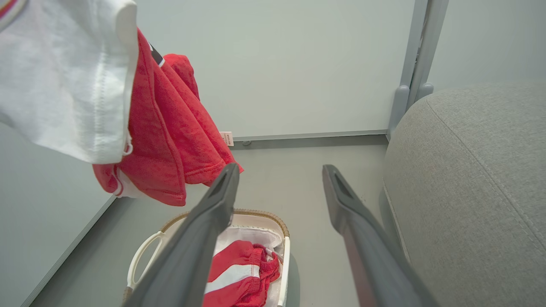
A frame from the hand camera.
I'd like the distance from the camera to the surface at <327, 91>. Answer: 0.674 m
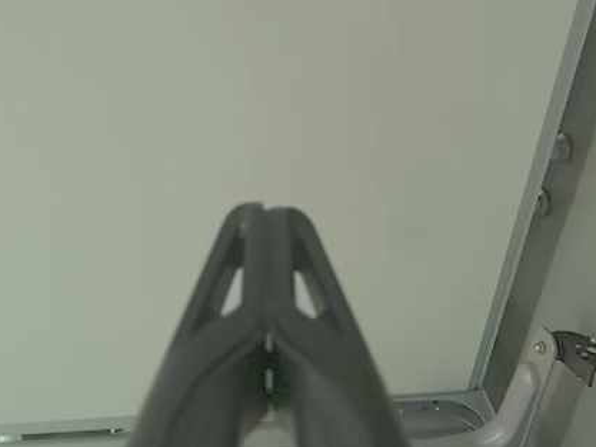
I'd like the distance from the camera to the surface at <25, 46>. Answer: 0.652 m
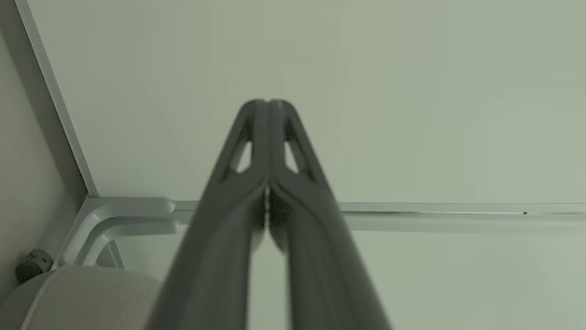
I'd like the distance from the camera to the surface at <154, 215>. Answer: 0.949 m
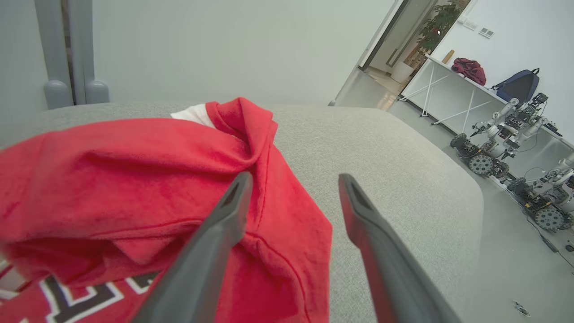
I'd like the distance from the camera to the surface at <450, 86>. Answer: 3.155 m
